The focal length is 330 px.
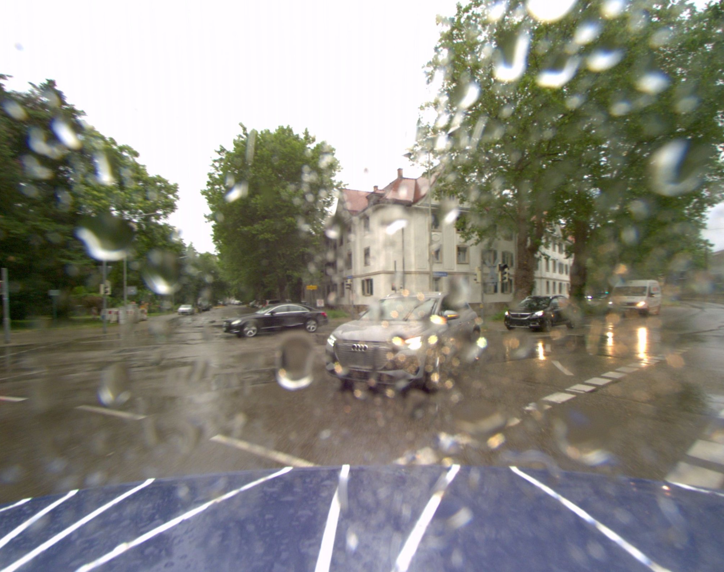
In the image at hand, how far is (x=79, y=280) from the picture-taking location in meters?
21.5

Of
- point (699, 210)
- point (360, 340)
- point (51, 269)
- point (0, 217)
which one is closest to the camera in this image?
point (360, 340)

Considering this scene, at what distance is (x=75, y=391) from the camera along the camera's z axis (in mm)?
6213

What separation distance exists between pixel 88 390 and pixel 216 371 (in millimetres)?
2445

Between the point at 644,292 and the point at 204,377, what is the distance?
2816cm

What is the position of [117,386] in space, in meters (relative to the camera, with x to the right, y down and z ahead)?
(-5.08, 2.08, 6.41)

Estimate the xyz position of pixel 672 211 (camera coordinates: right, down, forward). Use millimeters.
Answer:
(17371, -4116, 19401)

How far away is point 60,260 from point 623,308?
3642 cm

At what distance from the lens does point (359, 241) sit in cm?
3382

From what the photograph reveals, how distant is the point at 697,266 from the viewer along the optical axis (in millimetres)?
75931

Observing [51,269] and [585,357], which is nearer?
[51,269]

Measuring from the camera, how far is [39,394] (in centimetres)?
602

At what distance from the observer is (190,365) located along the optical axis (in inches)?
331

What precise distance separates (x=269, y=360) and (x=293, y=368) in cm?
164

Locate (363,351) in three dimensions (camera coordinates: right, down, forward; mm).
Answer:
(7, 945, 4679)

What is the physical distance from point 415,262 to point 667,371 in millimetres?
23589

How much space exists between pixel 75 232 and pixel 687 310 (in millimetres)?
50506

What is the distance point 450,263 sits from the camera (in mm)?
31701

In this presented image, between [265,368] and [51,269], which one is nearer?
[265,368]

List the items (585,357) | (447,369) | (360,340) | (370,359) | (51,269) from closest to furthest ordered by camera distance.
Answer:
(370,359) → (360,340) → (447,369) → (51,269) → (585,357)

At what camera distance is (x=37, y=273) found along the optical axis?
21.8m

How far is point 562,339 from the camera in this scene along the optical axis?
489 inches

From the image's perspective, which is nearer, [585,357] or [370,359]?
[370,359]
